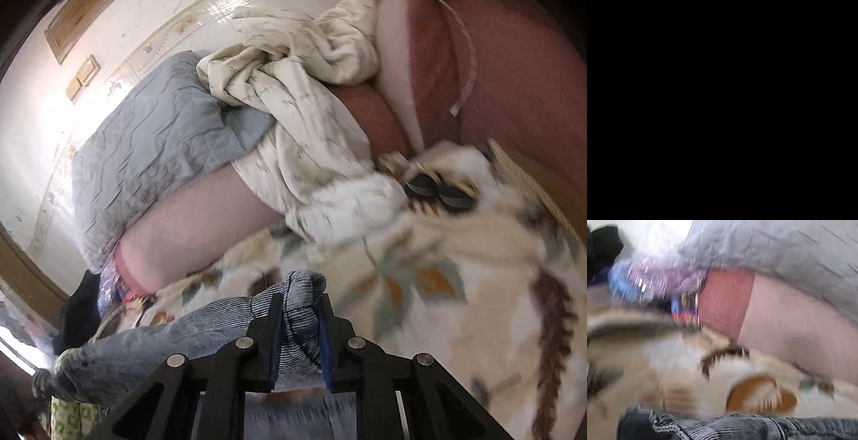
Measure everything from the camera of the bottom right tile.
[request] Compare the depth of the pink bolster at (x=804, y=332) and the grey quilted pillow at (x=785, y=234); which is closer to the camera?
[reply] grey quilted pillow
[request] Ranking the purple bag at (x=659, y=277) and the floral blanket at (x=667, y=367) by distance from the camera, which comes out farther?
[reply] purple bag
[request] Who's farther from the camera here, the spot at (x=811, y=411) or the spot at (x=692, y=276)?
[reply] spot at (x=692, y=276)
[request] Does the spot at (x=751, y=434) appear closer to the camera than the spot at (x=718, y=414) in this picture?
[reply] Yes
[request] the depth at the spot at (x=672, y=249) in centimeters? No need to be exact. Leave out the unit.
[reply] 57
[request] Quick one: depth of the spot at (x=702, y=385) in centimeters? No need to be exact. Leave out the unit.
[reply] 41
